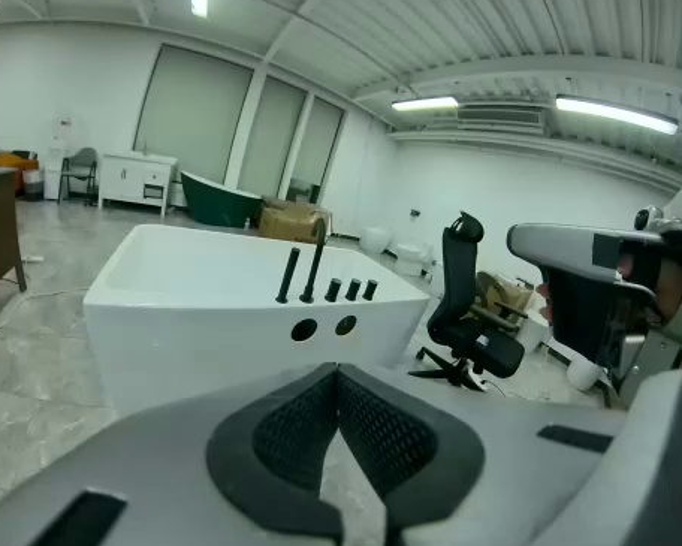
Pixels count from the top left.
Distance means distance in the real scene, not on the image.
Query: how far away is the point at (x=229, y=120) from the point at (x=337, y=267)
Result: Around 333.7 centimeters, point to point.
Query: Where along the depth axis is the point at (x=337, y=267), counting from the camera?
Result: Around 164.9 centimeters.
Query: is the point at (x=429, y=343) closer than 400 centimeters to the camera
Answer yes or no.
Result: Yes
